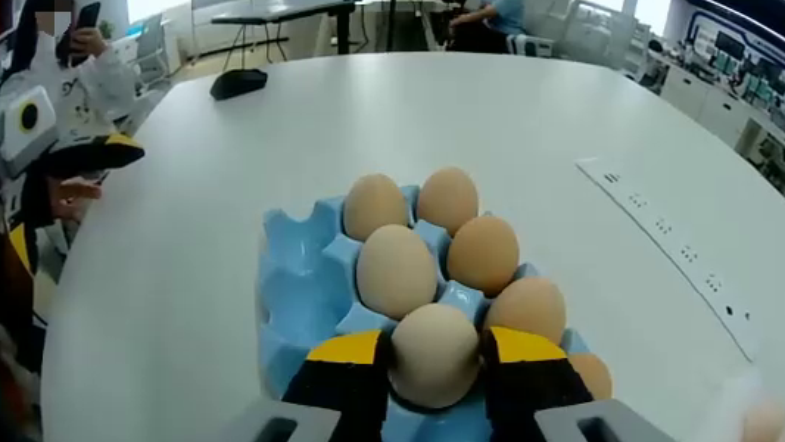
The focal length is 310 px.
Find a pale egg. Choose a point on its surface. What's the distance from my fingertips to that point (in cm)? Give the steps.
Where the fingertips would meet: pixel (461, 313), depth ≈ 12.8 cm
Pale egg: pixel (396, 274), depth ≈ 13.6 cm
Ahead = object depth - fingertip depth = 13.6 - 12.8 = 0.8 cm
Right of the fingertips ≈ -2.9 cm
Down from the fingertips ≈ -1.5 cm
Total distance = √(ahead² + right² + down²) = √(0.8² + (-2.9)² + (-1.5)²) = 3.4 cm
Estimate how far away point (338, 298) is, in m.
0.142
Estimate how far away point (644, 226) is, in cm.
25.7
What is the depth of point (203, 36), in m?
3.089
